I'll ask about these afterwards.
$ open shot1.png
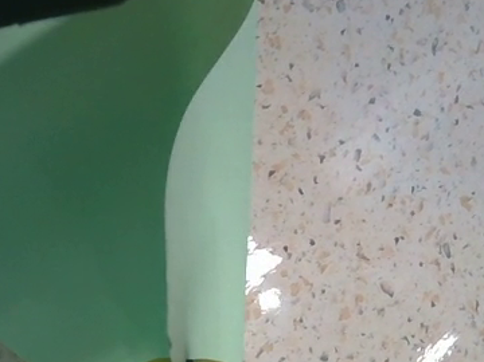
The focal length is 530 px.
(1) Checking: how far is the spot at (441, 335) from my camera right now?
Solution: 6.6 inches
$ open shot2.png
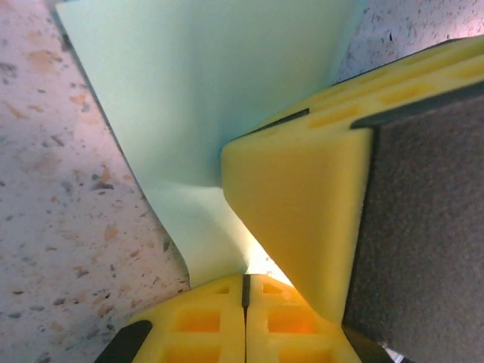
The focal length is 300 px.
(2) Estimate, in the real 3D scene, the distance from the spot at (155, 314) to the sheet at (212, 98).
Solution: 2.0 inches
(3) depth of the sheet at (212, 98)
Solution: 2.8 inches
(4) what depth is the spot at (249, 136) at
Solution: 2.6 inches
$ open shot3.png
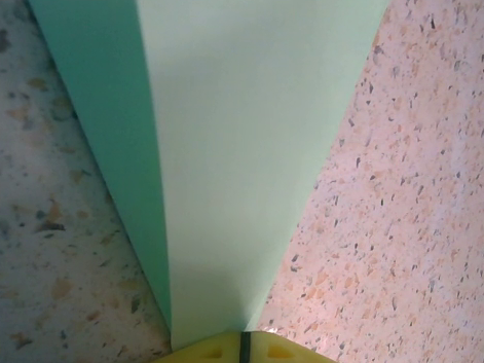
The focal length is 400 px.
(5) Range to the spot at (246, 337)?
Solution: 3.3 inches
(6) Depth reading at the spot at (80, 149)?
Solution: 2.4 inches
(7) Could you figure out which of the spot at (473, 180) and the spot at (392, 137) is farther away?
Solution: the spot at (473, 180)
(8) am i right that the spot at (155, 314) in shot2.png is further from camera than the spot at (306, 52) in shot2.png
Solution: no
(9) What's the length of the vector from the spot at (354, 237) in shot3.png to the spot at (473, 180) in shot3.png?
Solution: 2.9 inches
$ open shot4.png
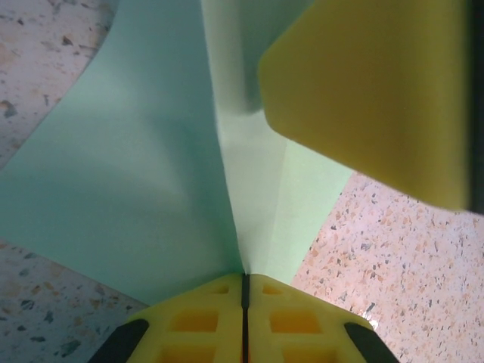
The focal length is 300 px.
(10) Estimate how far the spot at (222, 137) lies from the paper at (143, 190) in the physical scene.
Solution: 1.1 inches
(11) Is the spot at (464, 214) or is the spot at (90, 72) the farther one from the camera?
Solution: the spot at (464, 214)
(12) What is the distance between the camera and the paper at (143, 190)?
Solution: 3.1 inches
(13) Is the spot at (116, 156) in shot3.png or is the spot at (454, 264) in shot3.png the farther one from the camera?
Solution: the spot at (454, 264) in shot3.png
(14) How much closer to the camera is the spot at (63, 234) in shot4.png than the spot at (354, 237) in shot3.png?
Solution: 1.7 inches
